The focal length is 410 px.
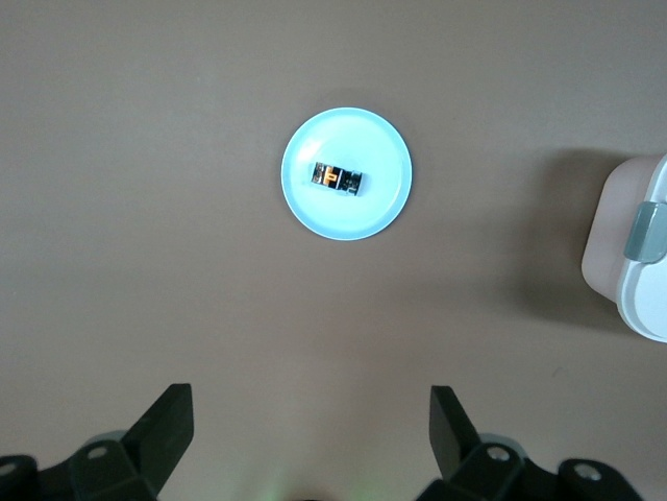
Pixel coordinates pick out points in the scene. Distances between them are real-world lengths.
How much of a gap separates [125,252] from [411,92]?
19.42 inches

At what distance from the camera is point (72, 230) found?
62.7 cm

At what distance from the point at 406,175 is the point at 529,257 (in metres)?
0.222

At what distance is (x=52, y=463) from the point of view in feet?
2.333

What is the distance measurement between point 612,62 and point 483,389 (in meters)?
0.506

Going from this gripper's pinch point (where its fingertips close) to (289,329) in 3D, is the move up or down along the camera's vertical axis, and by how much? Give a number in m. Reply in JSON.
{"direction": "down", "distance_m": 0.055}

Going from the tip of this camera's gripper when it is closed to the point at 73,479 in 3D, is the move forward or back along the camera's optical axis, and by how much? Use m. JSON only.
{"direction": "back", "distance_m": 0.068}

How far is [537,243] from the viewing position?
59.4 cm

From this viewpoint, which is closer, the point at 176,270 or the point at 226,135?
the point at 226,135

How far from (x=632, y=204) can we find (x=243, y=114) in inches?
20.39

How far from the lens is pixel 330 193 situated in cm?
59.1

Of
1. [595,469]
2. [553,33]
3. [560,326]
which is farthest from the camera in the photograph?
[560,326]

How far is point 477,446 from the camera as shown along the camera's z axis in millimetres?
113

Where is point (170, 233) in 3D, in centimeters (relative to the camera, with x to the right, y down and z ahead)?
(-25.6, -3.3, 62.0)

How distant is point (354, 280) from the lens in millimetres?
619

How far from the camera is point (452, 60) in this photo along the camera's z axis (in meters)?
0.552

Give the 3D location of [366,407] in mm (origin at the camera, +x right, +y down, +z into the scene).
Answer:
(48, 249, 659)

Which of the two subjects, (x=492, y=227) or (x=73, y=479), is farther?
(x=492, y=227)

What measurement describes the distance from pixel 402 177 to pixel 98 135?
0.455m

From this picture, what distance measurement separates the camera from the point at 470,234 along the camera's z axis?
59.7cm

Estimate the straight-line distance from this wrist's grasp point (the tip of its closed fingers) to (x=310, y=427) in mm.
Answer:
555

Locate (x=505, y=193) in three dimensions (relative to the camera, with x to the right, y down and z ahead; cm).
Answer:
(24.5, -8.9, 58.3)

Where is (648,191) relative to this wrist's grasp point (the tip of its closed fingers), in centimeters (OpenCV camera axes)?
(34.9, -13.1, 27.0)

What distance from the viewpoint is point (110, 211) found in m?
0.618

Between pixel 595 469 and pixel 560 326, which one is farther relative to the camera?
pixel 560 326

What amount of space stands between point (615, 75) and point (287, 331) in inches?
23.35

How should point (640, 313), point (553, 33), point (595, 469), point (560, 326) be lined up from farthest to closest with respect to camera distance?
1. point (560, 326)
2. point (553, 33)
3. point (640, 313)
4. point (595, 469)
